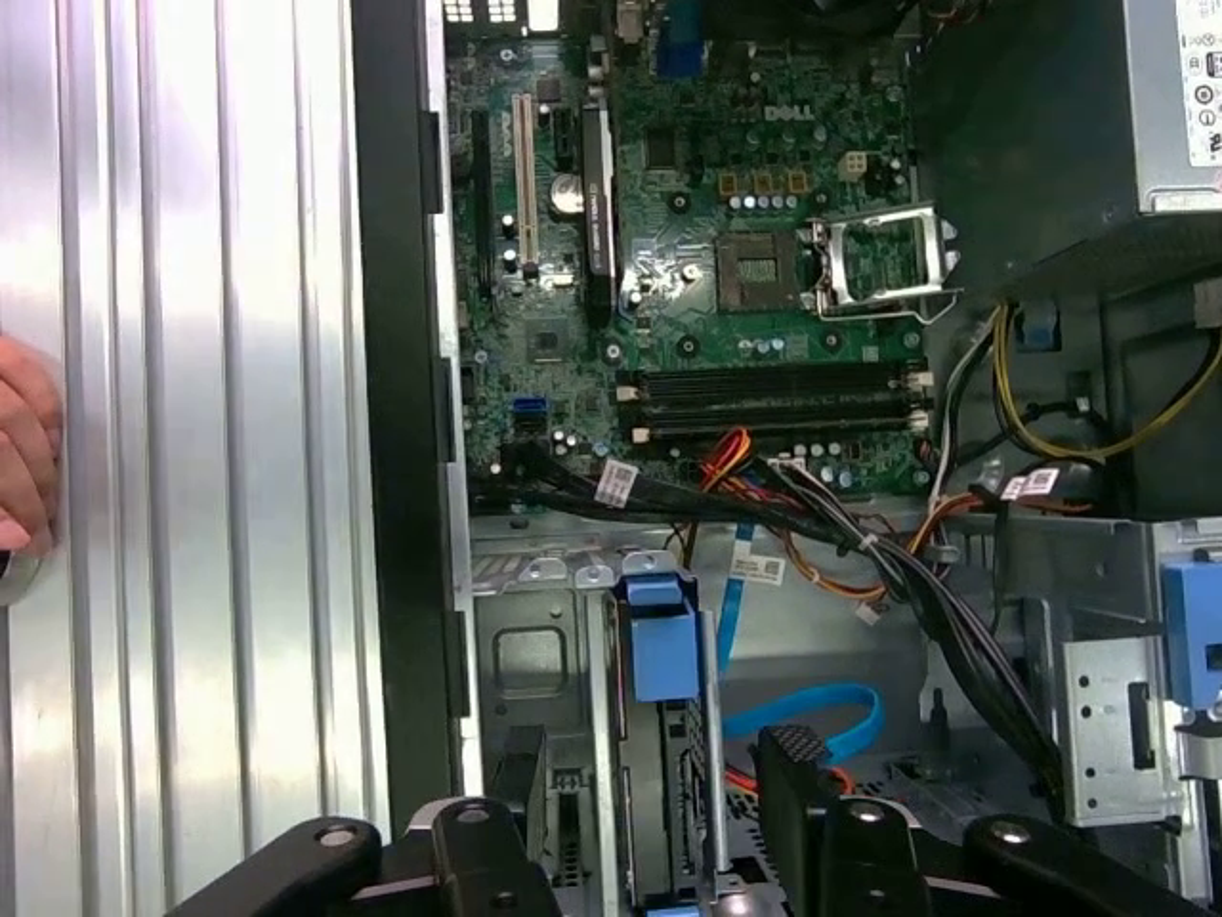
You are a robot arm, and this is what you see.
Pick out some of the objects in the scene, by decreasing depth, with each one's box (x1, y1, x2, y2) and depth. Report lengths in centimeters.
- metal CPU socket bracket: [802, 203, 960, 325]; 39.2 cm
- green motherboard: [449, 38, 928, 497]; 39.1 cm
- yellow cable: [993, 306, 1222, 460]; 37.4 cm
- gray power supply: [913, 0, 1222, 296]; 29.1 cm
- black cable bundle: [474, 445, 1064, 818]; 28.4 cm

